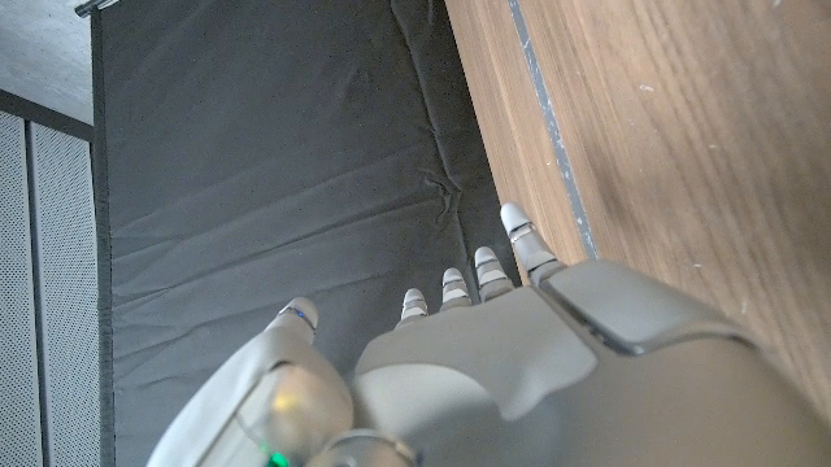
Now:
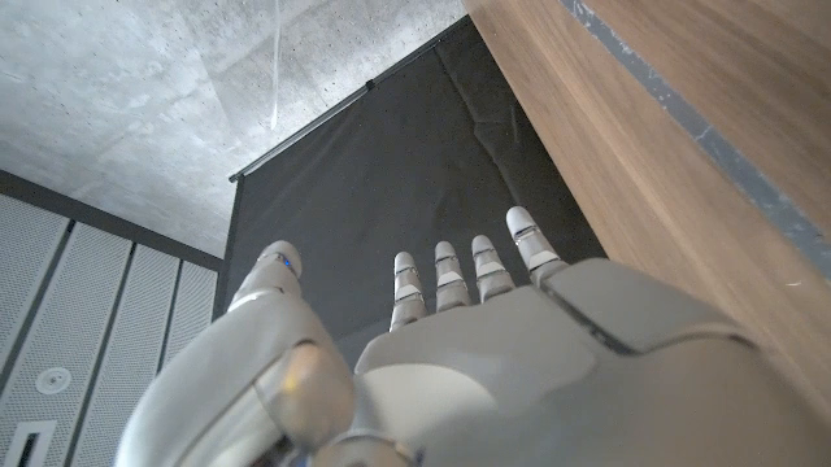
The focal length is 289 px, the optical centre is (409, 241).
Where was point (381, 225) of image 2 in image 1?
[288, 98]
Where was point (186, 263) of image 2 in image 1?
[35, 126]
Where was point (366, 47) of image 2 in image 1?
out of view
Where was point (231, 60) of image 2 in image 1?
out of view
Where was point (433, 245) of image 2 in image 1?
[342, 126]
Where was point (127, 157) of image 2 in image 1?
out of view
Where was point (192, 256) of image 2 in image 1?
[42, 116]
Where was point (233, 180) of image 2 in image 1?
[82, 14]
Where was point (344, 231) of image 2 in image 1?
[247, 102]
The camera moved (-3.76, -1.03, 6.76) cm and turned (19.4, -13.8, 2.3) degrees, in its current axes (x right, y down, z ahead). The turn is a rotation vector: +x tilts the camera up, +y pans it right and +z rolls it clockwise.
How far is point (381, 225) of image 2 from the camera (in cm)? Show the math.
Same point in image 1: (288, 98)
Lens distortion: small, but non-square pixels can throw off triangulation
Estimated depth ≈ 64.0 cm
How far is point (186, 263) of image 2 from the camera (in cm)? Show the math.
Same point in image 1: (35, 126)
Lens distortion: small, but non-square pixels can throw off triangulation
Estimated depth ≈ 136.8 cm
